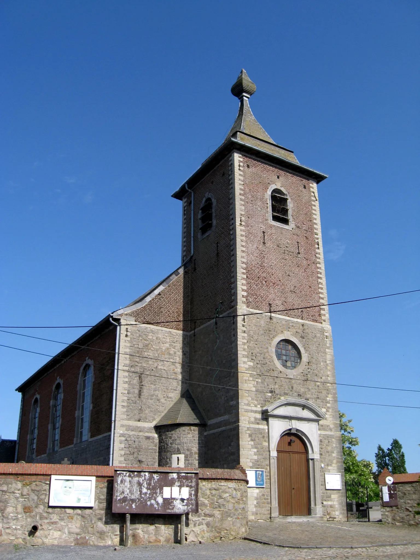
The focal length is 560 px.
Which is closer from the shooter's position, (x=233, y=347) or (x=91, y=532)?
(x=91, y=532)

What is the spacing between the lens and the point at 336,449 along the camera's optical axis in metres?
18.4

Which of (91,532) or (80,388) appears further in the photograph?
(80,388)

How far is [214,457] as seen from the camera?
17328 mm

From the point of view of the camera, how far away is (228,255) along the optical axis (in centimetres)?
1983

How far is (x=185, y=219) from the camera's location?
2386 centimetres

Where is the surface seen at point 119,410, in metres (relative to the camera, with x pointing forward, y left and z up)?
(18.05, 2.93, -4.23)

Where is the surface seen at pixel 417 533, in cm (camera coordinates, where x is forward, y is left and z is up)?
(1373, -514, -628)

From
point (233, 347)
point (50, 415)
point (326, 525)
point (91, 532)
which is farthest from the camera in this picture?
point (50, 415)

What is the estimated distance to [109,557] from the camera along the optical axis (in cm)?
962

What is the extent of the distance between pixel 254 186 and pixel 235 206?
1494mm

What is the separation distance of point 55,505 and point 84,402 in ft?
36.7

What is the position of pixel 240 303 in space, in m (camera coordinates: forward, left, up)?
(18.48, -1.02, -0.78)

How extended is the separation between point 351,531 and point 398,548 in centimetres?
257

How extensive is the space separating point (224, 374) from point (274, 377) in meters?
1.60

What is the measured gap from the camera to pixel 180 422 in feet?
58.6

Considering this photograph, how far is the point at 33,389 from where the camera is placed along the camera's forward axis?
29.7 metres

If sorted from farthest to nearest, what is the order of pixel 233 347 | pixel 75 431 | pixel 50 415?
pixel 50 415, pixel 75 431, pixel 233 347

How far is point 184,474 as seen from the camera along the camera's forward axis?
11797mm

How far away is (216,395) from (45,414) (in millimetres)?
11818

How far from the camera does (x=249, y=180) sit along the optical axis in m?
21.1

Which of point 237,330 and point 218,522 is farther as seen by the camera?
point 237,330

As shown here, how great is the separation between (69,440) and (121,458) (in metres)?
5.56
